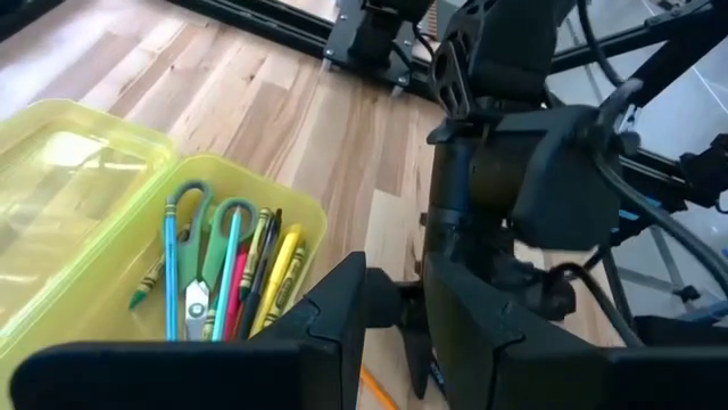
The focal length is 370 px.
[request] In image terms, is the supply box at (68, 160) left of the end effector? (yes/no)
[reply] yes
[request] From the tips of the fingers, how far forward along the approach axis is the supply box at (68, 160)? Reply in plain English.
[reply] That'd be 21.5 cm.
